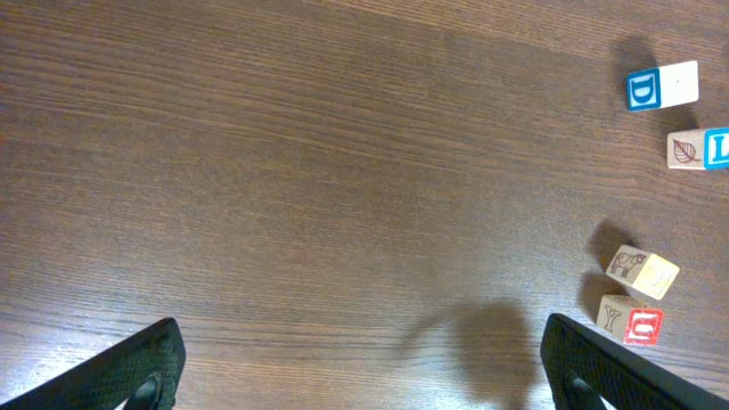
Which side of the photo is the butterfly block at (629, 319) not on, right or left?
A. left
B. right
-> A. left
During a right-to-left gripper sweep in the camera's view, is the butterfly block at (629, 319) reached before or after the gripper's present spot?
A. after
B. before
-> B. before
